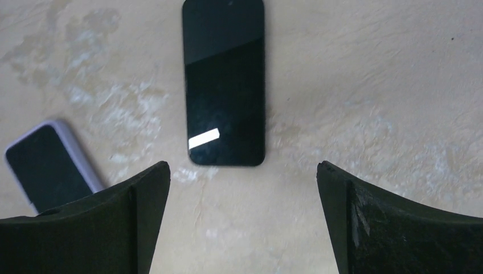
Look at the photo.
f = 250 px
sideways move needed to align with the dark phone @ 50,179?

Probably 7.6 inches to the left.

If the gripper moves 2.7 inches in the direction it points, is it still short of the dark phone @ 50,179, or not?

No.

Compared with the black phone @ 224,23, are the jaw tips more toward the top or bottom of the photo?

The jaw tips are closer to the bottom edge than the black phone @ 224,23.

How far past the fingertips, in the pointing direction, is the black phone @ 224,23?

5.0 inches in the pointing direction.

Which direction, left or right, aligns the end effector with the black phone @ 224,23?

Should be left.

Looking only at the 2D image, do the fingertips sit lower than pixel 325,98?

Yes.

